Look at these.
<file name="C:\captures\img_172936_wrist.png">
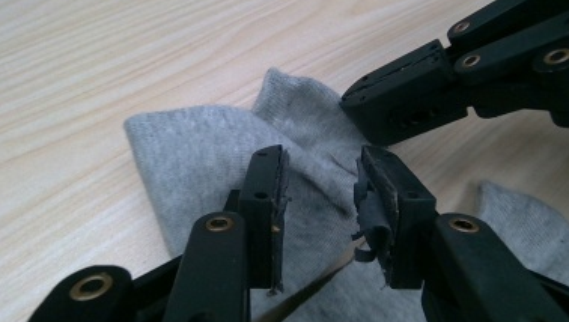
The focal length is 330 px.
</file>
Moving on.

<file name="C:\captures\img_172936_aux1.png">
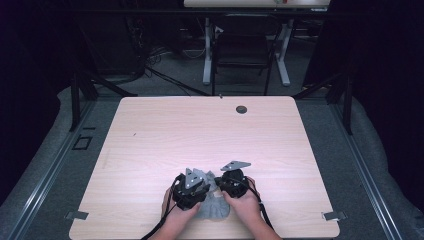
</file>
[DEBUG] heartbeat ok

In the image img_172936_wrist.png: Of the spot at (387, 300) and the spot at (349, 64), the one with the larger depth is the spot at (349, 64).
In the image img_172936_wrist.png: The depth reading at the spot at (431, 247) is 67 mm.
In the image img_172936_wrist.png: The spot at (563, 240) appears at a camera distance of 117 mm.
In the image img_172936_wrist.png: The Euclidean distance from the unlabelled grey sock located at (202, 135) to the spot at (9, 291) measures 87 mm.
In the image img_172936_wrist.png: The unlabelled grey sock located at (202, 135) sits 99 mm from the camera.
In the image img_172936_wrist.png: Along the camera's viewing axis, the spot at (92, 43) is 179 mm out.
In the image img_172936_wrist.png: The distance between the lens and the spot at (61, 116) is 153 mm.
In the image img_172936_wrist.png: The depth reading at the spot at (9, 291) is 114 mm.
